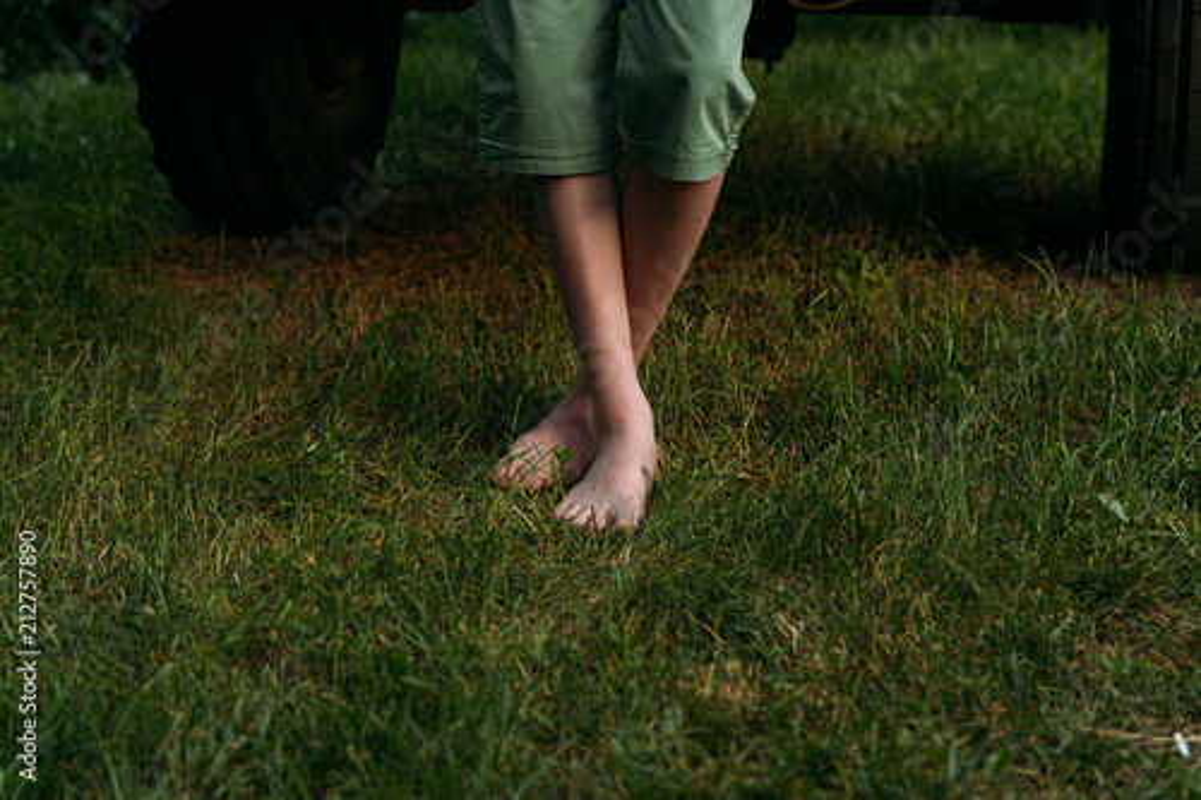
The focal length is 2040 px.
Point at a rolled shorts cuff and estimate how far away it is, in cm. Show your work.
Location: (551, 159)
Edge pixels: (479, 157), (620, 159)
Size in pixels = √((620 − 479)² + (159 − 157)²) = 141 px
Real size ≈ 22.0 cm
Distance = focal length × real size ÷ size in pixels = 2040 × 22.0 ÷ 141 = 318.3 cm
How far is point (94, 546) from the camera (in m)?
3.036
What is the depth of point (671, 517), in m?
3.105
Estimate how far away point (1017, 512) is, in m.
3.102
